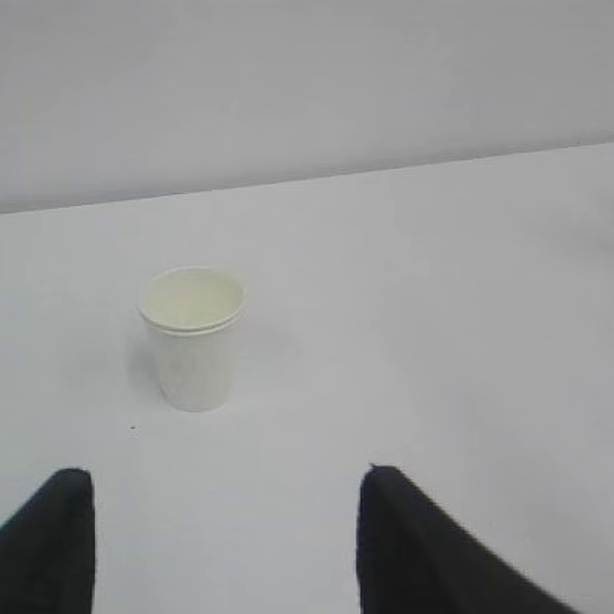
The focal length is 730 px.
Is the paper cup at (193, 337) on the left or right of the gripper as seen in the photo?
Left
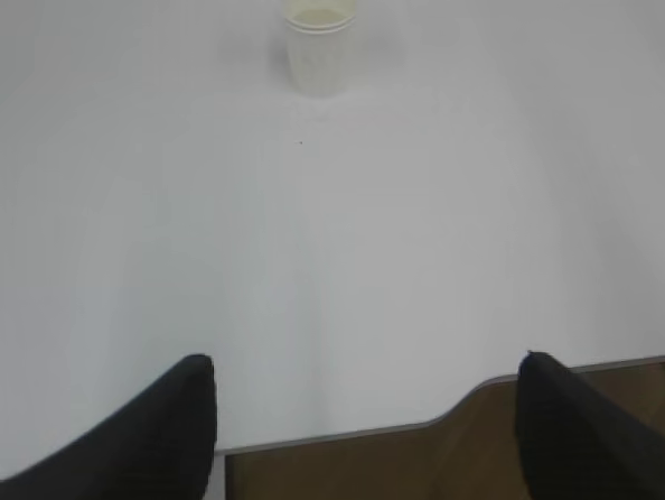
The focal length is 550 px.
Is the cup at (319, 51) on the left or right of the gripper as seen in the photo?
Left
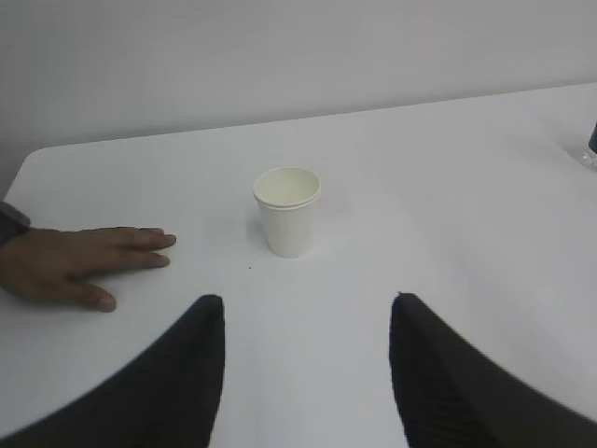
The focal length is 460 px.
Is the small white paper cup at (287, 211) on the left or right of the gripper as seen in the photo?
Left
